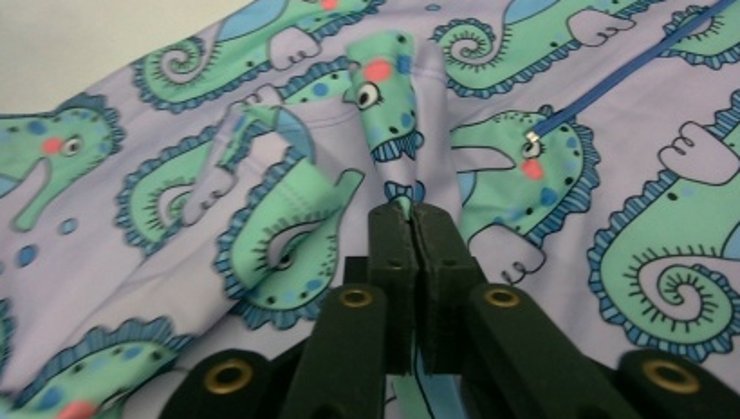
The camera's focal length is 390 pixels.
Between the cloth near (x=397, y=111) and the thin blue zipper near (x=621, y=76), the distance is 9.5cm.
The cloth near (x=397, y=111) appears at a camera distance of 10.9cm.
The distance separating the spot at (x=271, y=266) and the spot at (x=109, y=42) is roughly 15.7cm.
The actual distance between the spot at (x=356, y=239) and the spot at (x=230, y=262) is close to 3.9cm.
